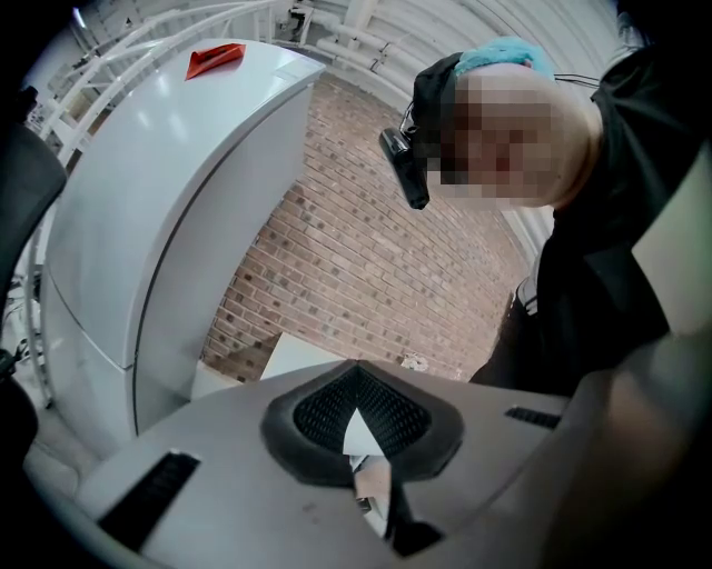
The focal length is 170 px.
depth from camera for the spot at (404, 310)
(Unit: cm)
It's 101.8cm away.

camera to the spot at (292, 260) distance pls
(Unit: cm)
Somewhere near 81.4cm.

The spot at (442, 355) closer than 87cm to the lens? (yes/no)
no

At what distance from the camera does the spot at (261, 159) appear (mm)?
376mm from the camera.

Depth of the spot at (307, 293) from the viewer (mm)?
Somewhere near 842mm.

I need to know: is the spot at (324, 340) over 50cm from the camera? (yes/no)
yes

